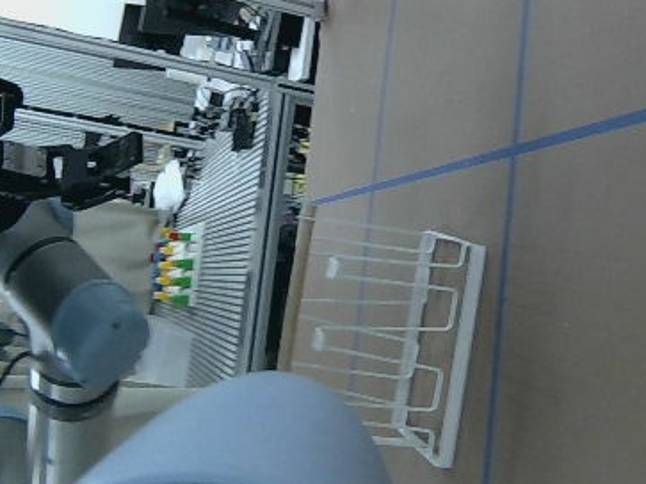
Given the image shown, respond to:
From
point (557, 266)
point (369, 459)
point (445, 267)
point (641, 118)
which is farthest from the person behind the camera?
point (445, 267)

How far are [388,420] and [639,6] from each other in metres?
0.566

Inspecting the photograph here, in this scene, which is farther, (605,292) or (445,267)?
(445,267)

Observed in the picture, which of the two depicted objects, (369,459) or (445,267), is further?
(445,267)

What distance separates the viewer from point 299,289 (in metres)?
0.827

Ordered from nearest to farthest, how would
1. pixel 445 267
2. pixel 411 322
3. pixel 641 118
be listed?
pixel 641 118
pixel 445 267
pixel 411 322

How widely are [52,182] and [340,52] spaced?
0.883 meters

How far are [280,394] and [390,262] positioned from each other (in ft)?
2.716

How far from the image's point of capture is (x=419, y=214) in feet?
3.292

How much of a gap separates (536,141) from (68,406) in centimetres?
49.0

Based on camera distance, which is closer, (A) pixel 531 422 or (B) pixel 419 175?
(A) pixel 531 422

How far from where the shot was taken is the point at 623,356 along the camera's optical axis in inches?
23.42

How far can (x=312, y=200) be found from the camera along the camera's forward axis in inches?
58.92

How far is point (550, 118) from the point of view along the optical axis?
2.395 ft

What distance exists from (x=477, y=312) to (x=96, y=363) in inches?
14.39

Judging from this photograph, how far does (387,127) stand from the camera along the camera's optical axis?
1.152 meters

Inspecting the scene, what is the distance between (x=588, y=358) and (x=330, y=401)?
479mm

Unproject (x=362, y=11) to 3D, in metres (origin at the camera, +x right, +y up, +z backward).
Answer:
(0.065, 0.385, -1.348)

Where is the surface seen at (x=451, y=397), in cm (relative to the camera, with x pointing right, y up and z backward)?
(12.9, -15.7, -83.7)

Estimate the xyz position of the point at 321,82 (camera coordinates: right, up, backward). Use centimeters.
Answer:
(-0.3, 29.8, -152.2)

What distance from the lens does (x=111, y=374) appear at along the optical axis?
2.415 feet

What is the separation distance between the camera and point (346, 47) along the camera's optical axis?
1394 mm

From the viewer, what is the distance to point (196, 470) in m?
0.152
